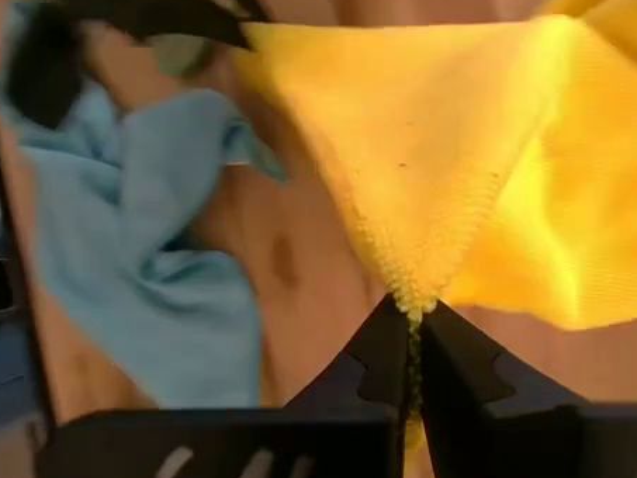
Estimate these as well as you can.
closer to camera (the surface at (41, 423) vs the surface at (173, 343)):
the surface at (173, 343)
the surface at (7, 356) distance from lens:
43.4 cm
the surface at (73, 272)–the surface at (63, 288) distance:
1.5 cm
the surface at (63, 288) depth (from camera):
33.7 cm
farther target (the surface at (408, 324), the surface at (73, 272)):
the surface at (73, 272)
